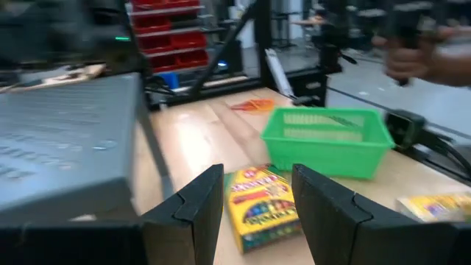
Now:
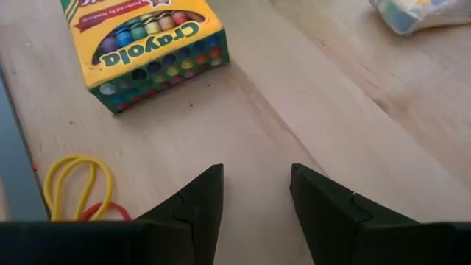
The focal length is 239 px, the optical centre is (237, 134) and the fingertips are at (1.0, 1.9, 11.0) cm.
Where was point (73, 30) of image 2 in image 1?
[230, 203]
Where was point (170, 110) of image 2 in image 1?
[276, 256]
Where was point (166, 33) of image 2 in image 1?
[279, 211]
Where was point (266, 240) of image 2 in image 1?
out of view
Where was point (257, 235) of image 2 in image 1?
out of view
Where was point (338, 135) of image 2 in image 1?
out of view
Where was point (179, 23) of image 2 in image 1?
[285, 207]
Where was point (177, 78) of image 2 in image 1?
[281, 237]
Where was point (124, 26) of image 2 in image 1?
[257, 204]
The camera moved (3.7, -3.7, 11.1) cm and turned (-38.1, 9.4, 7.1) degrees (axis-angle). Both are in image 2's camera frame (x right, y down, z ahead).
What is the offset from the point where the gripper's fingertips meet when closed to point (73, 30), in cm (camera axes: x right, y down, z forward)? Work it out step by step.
In image 1: (230, 203)
Lens distortion: small
Without the rotation = (230, 203) rotated by (38.1, -9.4, -7.1) degrees = (186, 40)
Parallax in x = 186 − 73 = 113 px
Pixels from centre = 186 − 237 = -51 px
Depth = (focal length × move right − pixels from centre × move ahead) ÷ parallax = (239 × 3.7 − (-51) × 11.1) ÷ 113 = (884.3 − (-566.1)) ÷ 113 = 1450.4 ÷ 113 = 12.8 cm
Right of the camera ≈ -8.9 cm
Down from the camera ≈ -5.7 cm
From the fingertips = (right, down, depth) − fingertips = (-8.9, -5.7, 12.8) − (1.0, 1.9, 11.0) = (-9.9, -7.6, 1.8) cm
If I closed now, would that point be between the fingertips? no
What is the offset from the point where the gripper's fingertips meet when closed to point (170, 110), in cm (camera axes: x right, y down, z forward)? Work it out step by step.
In image 1: (276, 256)
Lens distortion: small
Without the rotation = (276, 256) rotated by (38.1, -9.4, -7.1) degrees = (237, 84)
Parallax in x = 237 − 170 = 67 px
Pixels from centre = 237 − 237 = 0 px
Depth = (focal length × move right − pixels from centre × move ahead) ÷ parallax = (239 × 3.7 − 0 × 11.1) ÷ 67 = (884.3 − 0) ÷ 67 = 884.3 ÷ 67 = 13.2 cm
Right of the camera = (x − centre x) × depth ÷ focal length = (170 − 237) × 13.2 ÷ 239 = -3.7 cm
Down from the camera = (y − centre y) × depth ÷ focal length = (110 − 134) × 13.2 ÷ 239 = -1.3 cm
From the fingertips = (right, down, depth) − fingertips = (-3.7, -1.3, 13.2) − (1.0, 1.9, 11.0) = (-4.7, -3.2, 2.2) cm
If I closed now, would that point be between the fingertips? no
